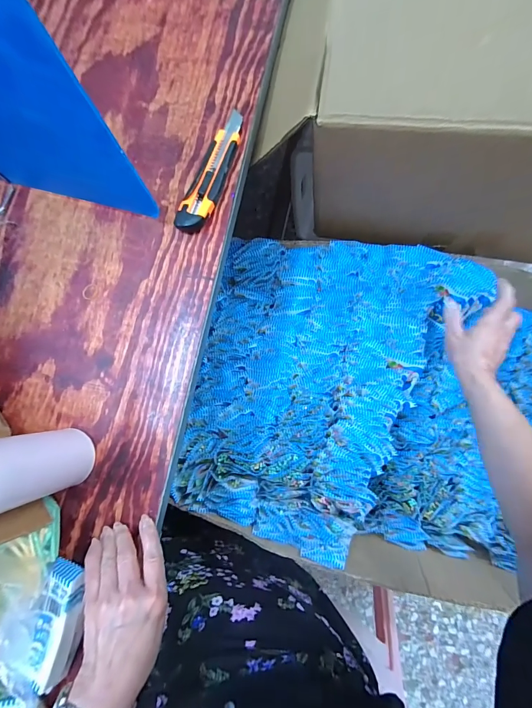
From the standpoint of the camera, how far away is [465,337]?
448 mm

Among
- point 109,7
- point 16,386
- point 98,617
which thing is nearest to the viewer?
point 98,617

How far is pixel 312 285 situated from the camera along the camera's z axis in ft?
1.872

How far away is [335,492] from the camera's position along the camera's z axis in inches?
20.18

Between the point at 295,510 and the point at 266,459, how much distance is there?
0.087 m

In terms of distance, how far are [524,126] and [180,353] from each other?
0.443m

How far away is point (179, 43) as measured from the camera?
0.465 m

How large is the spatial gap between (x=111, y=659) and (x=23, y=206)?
1.788ft

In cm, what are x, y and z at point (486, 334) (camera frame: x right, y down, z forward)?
(29.7, -2.7, 44.1)

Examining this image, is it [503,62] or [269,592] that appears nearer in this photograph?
[503,62]

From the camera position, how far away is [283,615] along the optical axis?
0.417m

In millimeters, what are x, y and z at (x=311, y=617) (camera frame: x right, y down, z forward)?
(59, 344, 428)

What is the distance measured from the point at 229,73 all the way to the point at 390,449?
597mm

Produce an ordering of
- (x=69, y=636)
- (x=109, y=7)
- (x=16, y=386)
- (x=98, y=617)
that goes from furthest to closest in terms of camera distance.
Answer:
(x=109, y=7) > (x=16, y=386) > (x=69, y=636) > (x=98, y=617)

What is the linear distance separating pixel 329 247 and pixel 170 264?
0.914 ft

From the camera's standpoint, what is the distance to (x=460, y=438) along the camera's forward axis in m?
0.582

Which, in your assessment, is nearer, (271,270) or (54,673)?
(54,673)

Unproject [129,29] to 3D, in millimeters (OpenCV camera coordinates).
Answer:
(-200, -476, 481)

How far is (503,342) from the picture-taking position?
44.5cm

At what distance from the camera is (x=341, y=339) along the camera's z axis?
1.810 feet

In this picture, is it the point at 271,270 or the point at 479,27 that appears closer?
the point at 479,27

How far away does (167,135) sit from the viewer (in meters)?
0.451

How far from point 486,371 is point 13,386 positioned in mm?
609
